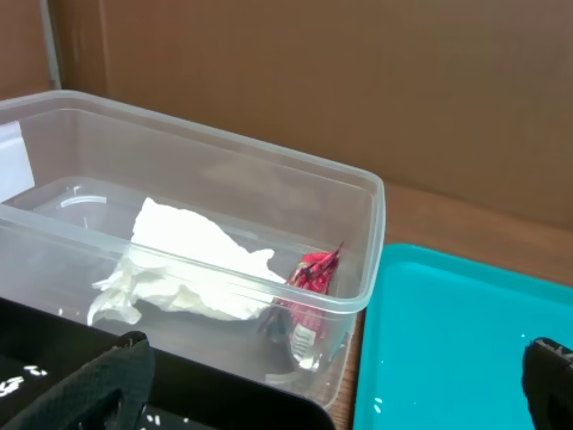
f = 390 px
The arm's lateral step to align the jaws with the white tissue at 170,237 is five inches to the left.
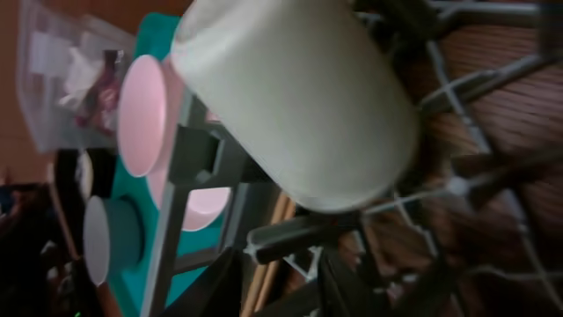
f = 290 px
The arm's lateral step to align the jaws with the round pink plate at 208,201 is three inches to the left.
